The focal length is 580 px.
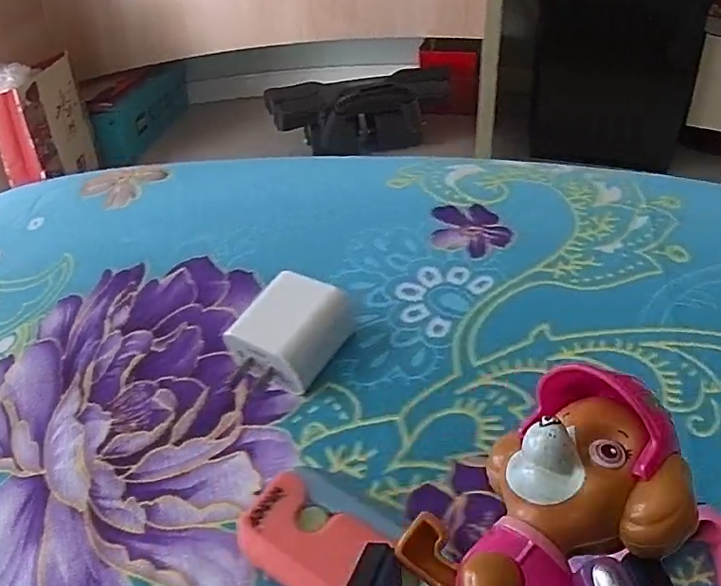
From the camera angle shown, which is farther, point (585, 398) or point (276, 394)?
point (276, 394)

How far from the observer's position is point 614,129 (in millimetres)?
1126

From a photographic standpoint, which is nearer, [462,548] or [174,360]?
[462,548]

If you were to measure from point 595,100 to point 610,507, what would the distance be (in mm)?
1188

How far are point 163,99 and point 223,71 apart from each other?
194 mm

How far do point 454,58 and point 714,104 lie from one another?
0.597 meters

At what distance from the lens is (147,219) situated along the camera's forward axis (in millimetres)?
363

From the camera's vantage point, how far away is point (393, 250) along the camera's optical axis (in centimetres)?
29.8

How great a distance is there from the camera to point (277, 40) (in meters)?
1.339

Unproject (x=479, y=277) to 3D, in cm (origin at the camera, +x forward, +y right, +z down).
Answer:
(27.5, 5.6, -0.8)

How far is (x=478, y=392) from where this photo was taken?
9.01 inches

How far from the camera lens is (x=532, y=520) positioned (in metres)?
0.095

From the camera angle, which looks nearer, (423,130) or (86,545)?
(86,545)

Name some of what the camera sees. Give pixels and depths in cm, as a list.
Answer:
- white wall charger (288, 328): 23.9 cm
- turquoise floral bedspread (131, 476): 22.1 cm

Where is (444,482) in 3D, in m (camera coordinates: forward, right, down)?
(0.202, 0.030, 0.069)

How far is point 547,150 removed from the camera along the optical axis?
1201 mm

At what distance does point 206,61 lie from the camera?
5.217ft

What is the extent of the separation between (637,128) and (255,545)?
3.945 ft
